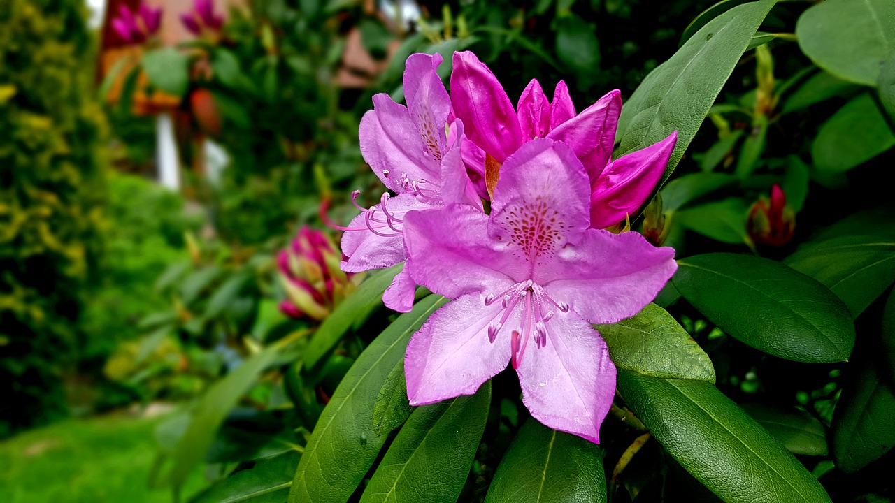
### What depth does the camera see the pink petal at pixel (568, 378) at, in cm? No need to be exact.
22 cm

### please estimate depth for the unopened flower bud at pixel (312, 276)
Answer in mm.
409 mm

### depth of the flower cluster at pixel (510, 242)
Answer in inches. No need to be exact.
9 in

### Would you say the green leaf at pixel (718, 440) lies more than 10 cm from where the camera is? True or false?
True

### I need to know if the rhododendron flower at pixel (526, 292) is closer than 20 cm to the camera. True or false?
False

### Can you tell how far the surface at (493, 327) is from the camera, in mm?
230 mm

